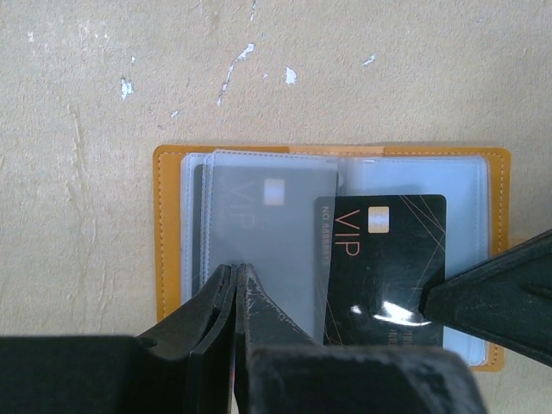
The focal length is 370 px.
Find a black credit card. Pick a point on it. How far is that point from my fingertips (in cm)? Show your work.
Where the fingertips would meet: pixel (237, 273), depth ~ 14.8 cm
Black credit card: pixel (381, 254), depth ~ 15.7 cm
Ahead = object depth - fingertip depth = 15.7 - 14.8 = 0.9 cm
Right of the fingertips ~ 6.1 cm
Down from the fingertips ~ -0.6 cm
Straight-line distance = sqrt(ahead**2 + right**2 + down**2) = sqrt(0.9**2 + 6.1**2 + (-0.6)**2) = 6.2 cm
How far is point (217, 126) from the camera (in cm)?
16.2
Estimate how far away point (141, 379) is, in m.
0.034
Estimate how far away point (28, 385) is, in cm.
3.0
